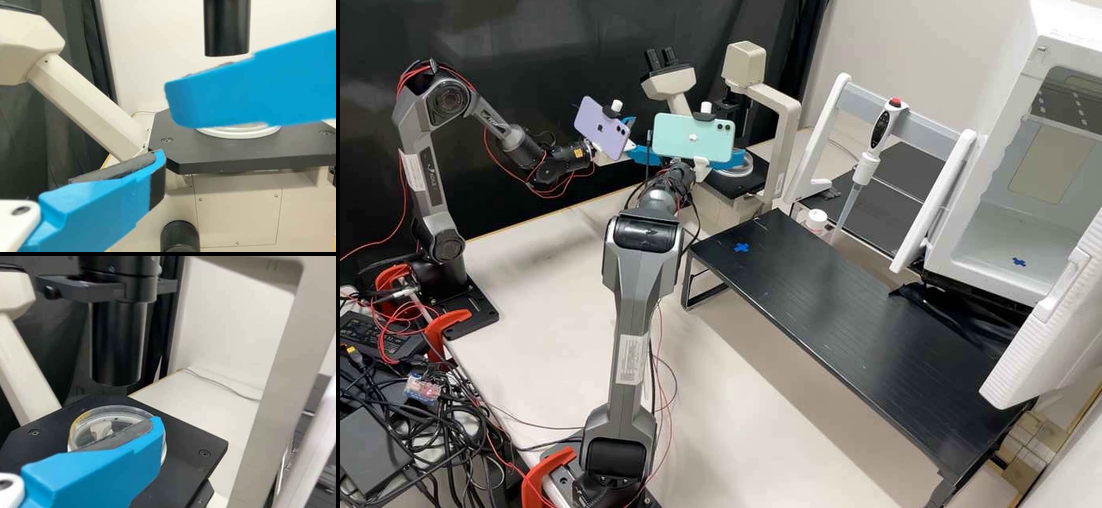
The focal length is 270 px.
1. Can you see whether pixel (168, 266) or pixel (212, 504) is farther from the camera?
Pixel (168, 266) is the farther one.
2. How much distance separates the camera from pixel (335, 309) (centimeters)? Roughly is fine.
It's about 13 centimeters away.
3. Pixel (164, 373) vs pixel (21, 390), which is nearer the lens?
Pixel (21, 390) is closer to the camera.
4. Camera distance of pixel (330, 403) (centimeters)? Roughly is fine.
Close to 21 centimeters.
5. I need the actual distance from pixel (212, 504) to pixel (330, 403), not the on-screen one. Answer in centimeters. Roughly is fine.
Somewhere around 12 centimeters.
6. how far pixel (168, 266) from pixel (335, 309)
Answer in centimeters. Roughly is fine.
Around 89 centimeters, point to point.
